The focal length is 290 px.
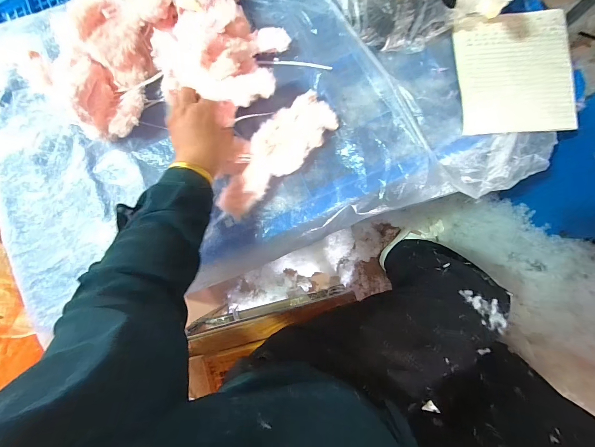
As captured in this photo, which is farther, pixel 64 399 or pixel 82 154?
pixel 82 154

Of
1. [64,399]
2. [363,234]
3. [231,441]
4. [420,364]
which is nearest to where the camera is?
[64,399]

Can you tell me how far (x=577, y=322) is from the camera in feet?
1.831

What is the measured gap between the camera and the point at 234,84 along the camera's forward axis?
420 millimetres

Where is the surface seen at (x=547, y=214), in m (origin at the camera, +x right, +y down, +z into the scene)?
(0.550, -0.020, 0.637)

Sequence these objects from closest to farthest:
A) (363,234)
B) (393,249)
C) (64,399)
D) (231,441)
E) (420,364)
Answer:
(64,399) < (231,441) < (420,364) < (393,249) < (363,234)

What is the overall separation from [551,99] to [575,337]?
44.8cm

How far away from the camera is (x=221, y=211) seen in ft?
1.558

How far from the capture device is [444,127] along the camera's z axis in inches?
18.19

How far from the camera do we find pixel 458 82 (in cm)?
45.8

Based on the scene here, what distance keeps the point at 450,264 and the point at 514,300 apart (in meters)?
0.280

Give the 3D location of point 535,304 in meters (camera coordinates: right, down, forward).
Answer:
(0.504, 0.171, 0.614)

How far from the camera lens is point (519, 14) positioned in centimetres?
44.8

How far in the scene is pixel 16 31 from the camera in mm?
535

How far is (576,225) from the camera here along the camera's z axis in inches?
22.76

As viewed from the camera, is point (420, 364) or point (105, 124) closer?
point (420, 364)

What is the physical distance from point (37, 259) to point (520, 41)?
863mm

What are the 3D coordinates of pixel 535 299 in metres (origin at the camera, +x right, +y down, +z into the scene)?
(0.504, 0.161, 0.615)

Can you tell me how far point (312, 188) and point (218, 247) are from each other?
18.1 cm

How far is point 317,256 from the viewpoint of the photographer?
2.860 feet

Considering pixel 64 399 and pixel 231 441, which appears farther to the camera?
pixel 231 441

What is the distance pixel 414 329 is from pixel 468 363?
0.093m

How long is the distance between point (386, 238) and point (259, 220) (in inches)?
22.24
